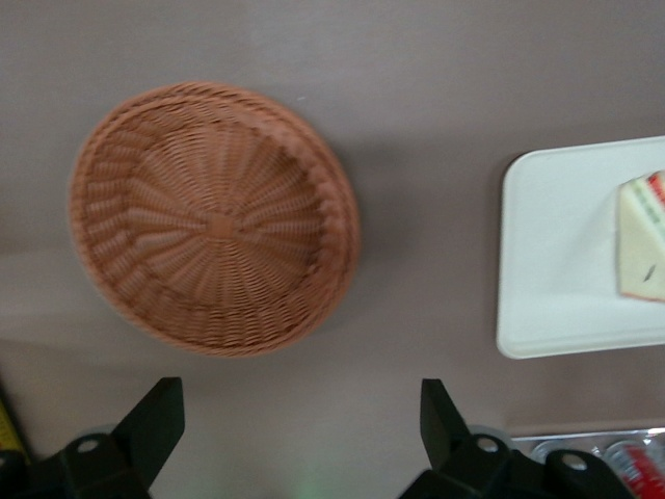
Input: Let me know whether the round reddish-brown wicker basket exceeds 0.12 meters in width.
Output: Yes
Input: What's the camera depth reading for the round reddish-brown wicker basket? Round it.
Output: The round reddish-brown wicker basket sits about 0.45 meters away.
